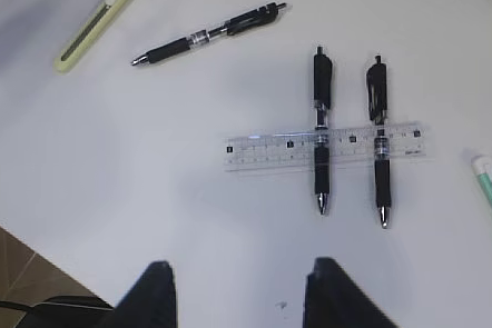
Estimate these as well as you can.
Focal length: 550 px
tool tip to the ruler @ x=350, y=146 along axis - 12.0 inches
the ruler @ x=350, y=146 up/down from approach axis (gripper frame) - down by 3.9 inches
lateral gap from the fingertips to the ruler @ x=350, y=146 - right by 3.8 inches
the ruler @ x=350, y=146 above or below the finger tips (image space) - above
